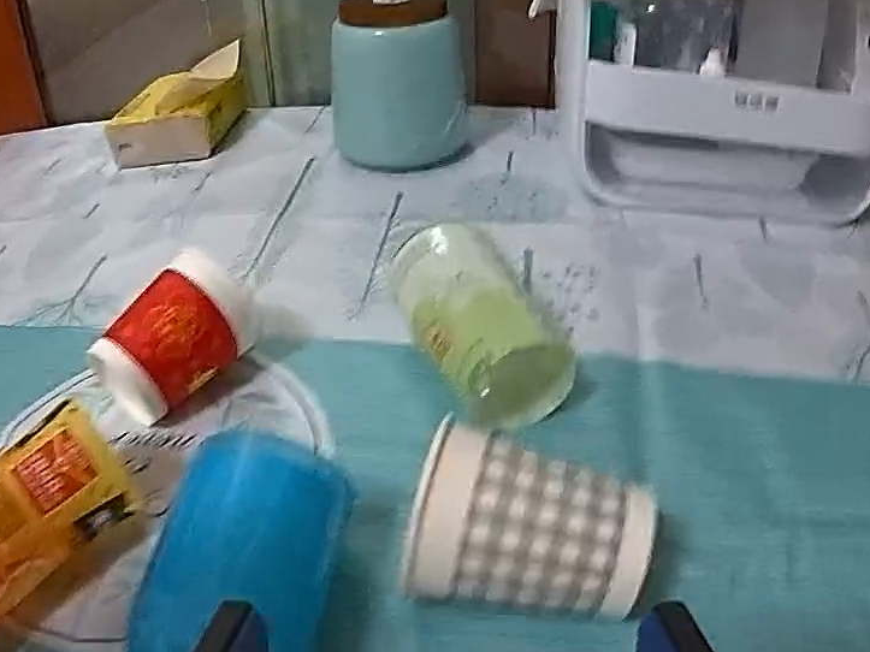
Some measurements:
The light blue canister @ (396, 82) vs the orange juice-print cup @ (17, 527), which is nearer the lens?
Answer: the orange juice-print cup
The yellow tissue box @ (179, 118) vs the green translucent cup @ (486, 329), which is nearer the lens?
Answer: the green translucent cup
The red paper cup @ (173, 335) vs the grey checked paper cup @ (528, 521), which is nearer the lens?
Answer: the grey checked paper cup
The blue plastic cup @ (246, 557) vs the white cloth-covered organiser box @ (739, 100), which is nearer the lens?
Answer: the blue plastic cup
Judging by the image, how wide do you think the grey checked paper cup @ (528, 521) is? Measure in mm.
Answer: 58 mm
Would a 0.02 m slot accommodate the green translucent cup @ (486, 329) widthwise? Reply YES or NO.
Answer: NO
